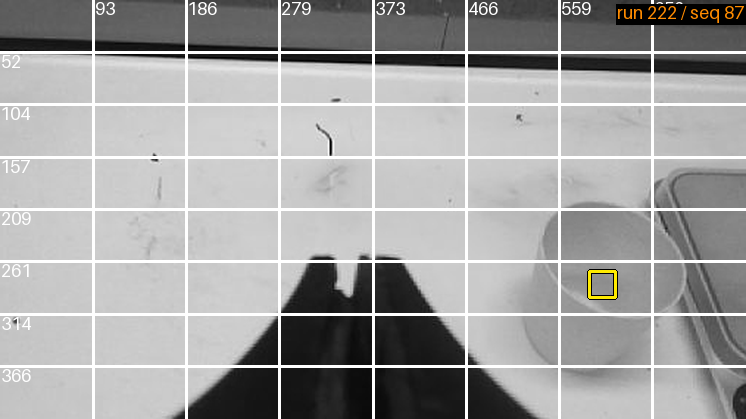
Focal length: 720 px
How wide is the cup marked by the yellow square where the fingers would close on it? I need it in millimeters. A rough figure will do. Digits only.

100

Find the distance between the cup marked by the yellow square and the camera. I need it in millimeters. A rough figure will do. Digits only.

450

